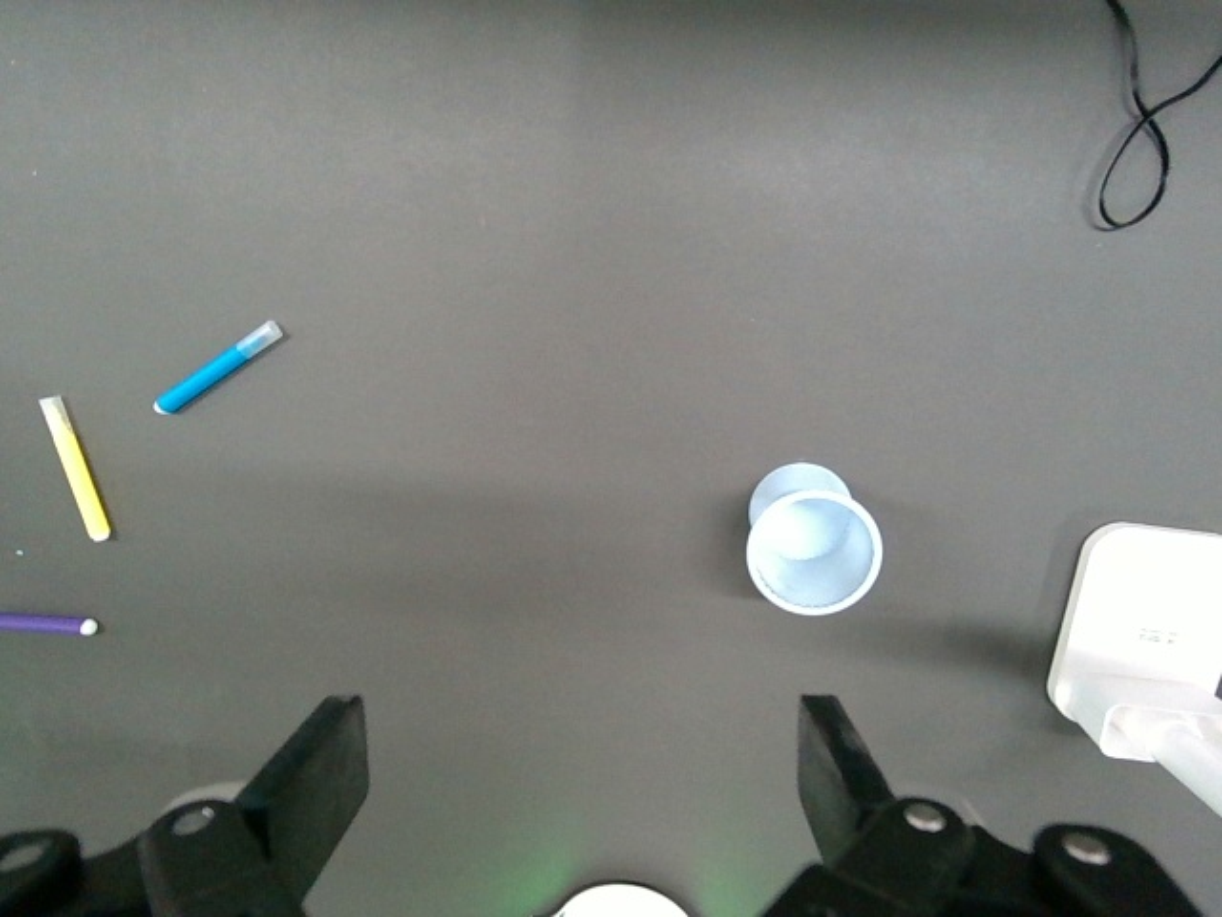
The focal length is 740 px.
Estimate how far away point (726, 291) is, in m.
0.562
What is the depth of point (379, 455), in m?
0.621
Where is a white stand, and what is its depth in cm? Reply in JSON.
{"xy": [1135, 677], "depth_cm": 57.9}
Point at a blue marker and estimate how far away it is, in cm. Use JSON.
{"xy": [264, 335], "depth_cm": 60.4}
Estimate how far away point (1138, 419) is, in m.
0.553
